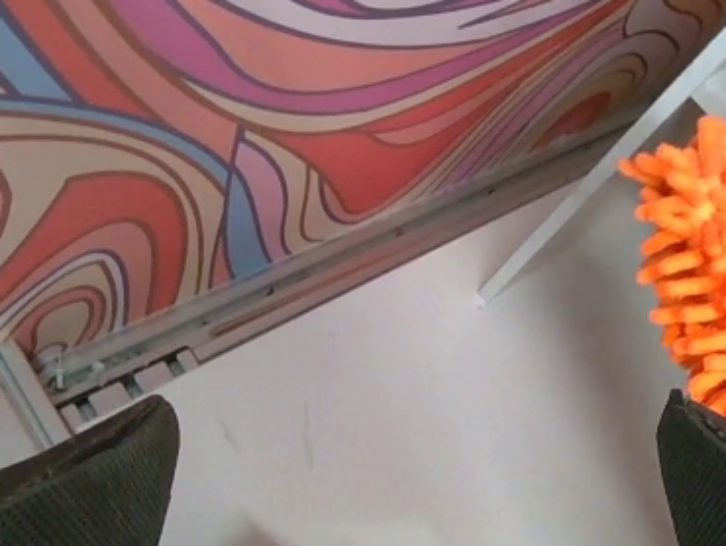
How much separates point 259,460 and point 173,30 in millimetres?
261

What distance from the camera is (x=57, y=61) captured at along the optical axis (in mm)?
299

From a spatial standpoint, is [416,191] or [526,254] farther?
[416,191]

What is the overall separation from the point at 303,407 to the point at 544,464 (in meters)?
0.178

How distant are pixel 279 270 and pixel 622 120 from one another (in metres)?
0.452

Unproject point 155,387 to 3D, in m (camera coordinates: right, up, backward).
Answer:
(-0.127, -0.071, -0.485)

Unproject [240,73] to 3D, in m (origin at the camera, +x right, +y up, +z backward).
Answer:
(-0.057, 0.093, -0.375)

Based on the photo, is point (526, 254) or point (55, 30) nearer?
point (55, 30)

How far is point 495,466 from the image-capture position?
0.523m

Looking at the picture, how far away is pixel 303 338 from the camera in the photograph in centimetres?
52.5

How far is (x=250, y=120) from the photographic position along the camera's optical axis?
1.369ft

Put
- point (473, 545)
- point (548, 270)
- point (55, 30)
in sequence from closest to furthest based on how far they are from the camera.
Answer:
point (55, 30)
point (473, 545)
point (548, 270)

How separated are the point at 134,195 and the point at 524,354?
31.0 centimetres

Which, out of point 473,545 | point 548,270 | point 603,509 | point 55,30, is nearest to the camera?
point 55,30

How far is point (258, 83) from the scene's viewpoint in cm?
39.1

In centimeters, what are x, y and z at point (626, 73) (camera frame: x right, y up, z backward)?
(25.0, 18.8, -72.2)

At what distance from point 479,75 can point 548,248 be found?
0.153 metres

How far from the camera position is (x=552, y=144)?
771mm

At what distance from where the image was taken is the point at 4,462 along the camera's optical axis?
42.9cm

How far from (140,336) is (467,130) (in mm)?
290

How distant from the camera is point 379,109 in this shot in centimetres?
49.4

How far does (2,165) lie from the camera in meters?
0.329

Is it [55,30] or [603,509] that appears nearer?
[55,30]
